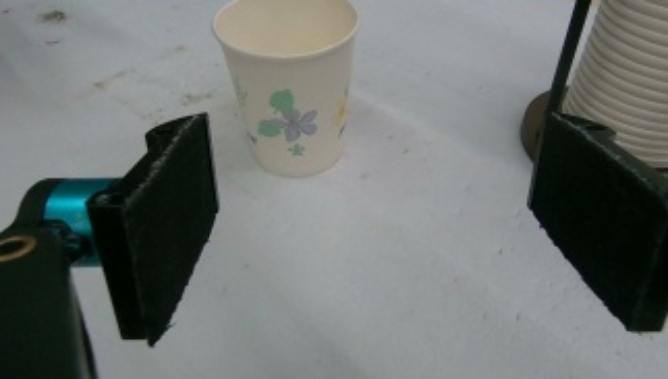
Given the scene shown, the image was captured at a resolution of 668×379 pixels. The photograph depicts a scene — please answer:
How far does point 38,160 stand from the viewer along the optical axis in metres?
0.262

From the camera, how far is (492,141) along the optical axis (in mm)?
266

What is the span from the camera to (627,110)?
0.709ft

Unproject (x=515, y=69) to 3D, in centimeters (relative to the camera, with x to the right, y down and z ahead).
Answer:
(13.2, -8.8, 32.2)

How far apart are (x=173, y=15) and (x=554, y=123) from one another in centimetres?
39.0

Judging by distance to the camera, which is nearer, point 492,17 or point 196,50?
point 196,50

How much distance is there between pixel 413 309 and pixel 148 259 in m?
0.140

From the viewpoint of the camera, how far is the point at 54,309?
0.056 meters

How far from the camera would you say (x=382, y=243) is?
216mm

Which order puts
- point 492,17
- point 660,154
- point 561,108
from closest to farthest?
point 660,154
point 561,108
point 492,17

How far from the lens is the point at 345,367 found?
0.175 metres

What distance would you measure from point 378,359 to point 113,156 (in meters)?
0.190

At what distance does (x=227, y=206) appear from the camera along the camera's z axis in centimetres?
23.4

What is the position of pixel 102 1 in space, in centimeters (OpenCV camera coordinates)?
(-22.3, -18.2, 42.5)

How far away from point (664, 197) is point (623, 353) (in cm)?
13.9

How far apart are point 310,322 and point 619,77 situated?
0.183 metres

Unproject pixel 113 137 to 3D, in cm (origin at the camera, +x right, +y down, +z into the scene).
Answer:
(-13.6, -3.2, 27.6)

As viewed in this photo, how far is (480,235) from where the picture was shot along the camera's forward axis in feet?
0.714

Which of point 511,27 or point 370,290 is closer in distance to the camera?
point 370,290

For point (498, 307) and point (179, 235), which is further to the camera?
point (498, 307)

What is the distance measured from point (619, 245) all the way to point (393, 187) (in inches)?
6.50

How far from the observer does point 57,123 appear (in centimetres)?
28.8

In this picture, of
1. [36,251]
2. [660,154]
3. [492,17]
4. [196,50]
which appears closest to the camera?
[36,251]
